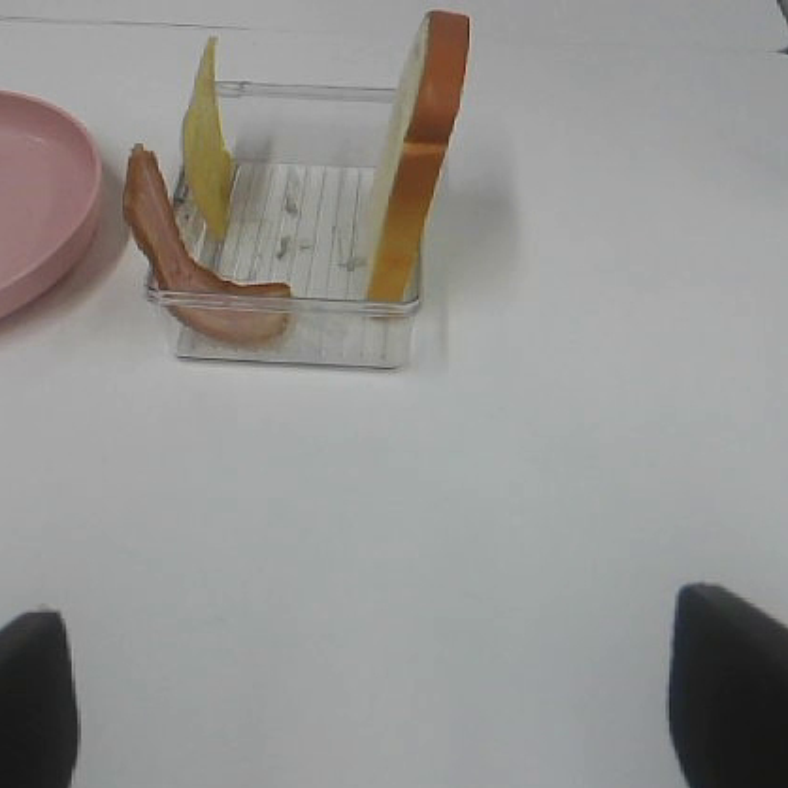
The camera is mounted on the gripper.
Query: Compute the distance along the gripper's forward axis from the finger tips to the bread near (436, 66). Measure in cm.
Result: around 35.2 cm
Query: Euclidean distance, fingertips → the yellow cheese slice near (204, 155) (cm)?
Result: around 44.8 cm
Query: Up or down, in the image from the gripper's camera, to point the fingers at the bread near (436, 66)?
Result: up
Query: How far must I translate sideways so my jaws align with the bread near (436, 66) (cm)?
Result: right by 4.2 cm
